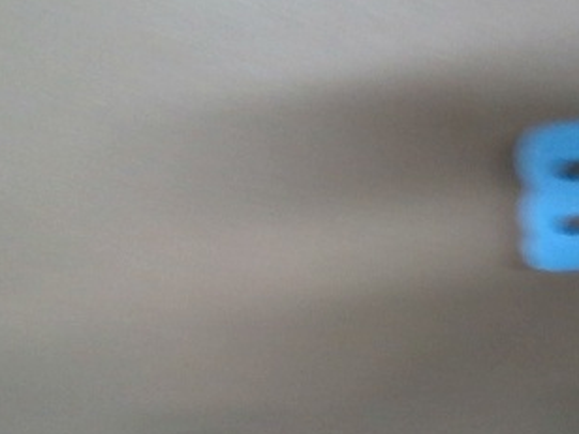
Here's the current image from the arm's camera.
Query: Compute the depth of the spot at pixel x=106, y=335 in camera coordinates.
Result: about 21.3 centimeters
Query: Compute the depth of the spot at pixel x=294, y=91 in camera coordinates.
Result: about 18.4 centimeters
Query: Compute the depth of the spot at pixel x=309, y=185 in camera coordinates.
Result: about 19.0 centimeters
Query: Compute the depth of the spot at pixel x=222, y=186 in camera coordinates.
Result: about 19.5 centimeters
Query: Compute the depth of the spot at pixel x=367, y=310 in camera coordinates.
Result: about 19.7 centimeters
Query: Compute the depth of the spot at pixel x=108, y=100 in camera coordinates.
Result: about 19.4 centimeters
